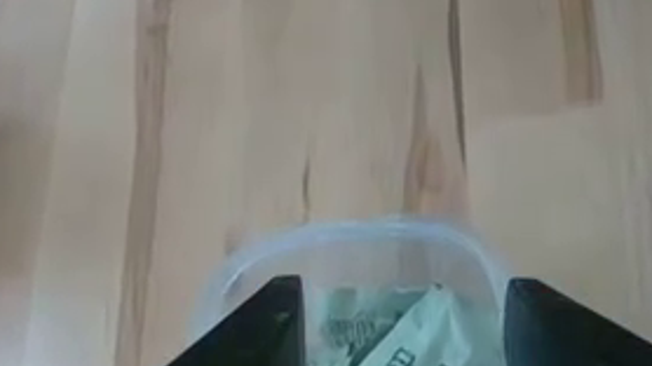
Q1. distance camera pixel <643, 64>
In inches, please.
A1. Pixel <643, 64> sits about 8.8 in away.

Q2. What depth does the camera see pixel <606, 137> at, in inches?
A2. About 8.7 in.

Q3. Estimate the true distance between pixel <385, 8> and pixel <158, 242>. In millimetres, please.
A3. About 118 mm, straight-line.

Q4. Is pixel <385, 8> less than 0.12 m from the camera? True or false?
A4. false

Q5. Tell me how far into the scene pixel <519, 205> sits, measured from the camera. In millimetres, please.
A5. 226 mm or so.

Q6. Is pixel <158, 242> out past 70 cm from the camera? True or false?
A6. false

